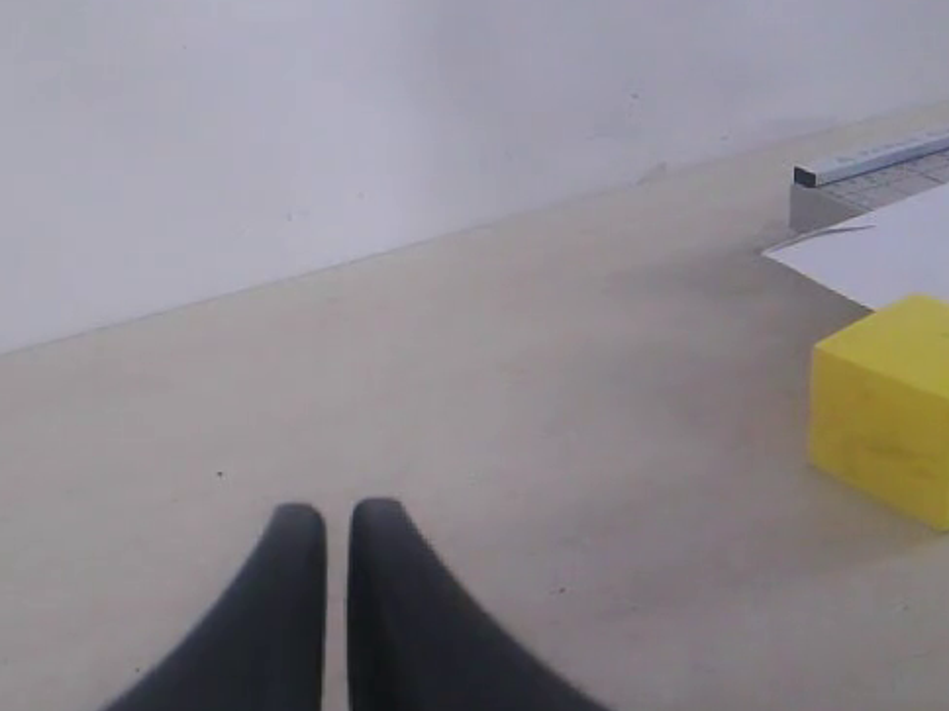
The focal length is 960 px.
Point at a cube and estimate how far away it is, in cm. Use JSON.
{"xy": [897, 408], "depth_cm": 36.5}
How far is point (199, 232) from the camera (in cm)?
66.8
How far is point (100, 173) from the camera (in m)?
0.633
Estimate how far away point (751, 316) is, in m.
0.531
